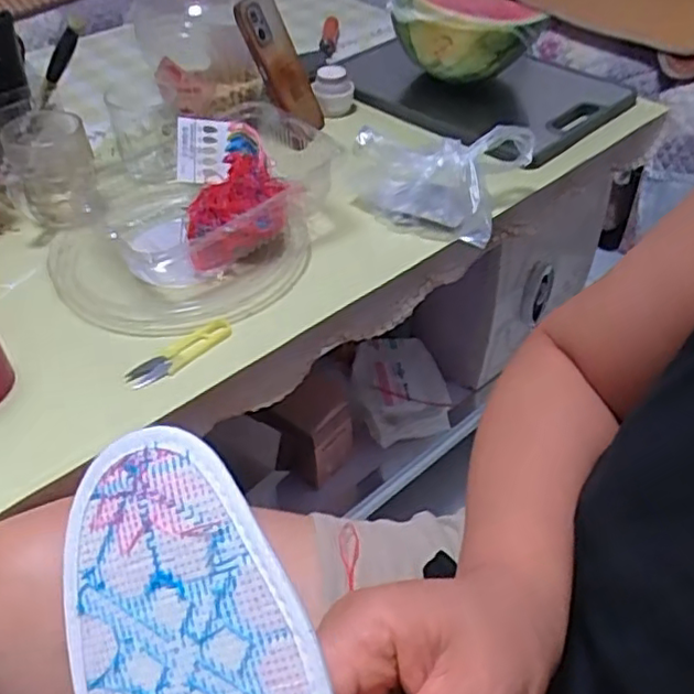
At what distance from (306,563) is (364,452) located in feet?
1.44

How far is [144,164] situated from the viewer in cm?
71.4

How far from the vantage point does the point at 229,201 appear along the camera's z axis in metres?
0.63

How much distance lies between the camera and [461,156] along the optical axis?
66.2cm

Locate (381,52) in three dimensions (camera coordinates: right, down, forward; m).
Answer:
(0.053, -0.449, 1.043)

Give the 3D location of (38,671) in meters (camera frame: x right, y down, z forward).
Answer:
(-0.168, 0.176, 0.372)

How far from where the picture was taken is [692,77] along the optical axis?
1174 millimetres

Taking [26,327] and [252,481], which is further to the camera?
[252,481]

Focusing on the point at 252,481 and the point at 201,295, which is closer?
the point at 201,295

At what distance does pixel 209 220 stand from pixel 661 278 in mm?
403

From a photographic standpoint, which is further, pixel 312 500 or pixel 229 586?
pixel 312 500

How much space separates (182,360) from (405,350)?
1.632 ft

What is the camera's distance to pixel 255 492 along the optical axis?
0.73 m

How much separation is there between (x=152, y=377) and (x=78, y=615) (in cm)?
33.9

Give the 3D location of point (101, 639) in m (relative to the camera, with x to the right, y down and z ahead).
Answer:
(-0.075, 0.089, 0.208)

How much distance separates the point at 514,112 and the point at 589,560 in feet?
3.16

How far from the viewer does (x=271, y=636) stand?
191 mm

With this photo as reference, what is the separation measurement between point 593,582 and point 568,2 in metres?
1.46

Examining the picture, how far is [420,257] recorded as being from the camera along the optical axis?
25.60 inches

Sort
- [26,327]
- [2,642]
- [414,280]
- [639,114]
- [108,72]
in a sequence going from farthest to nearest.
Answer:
1. [108,72]
2. [639,114]
3. [414,280]
4. [26,327]
5. [2,642]

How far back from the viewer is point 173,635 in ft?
0.66

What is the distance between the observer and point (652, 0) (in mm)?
1523

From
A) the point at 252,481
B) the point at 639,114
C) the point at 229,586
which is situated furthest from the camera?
the point at 639,114
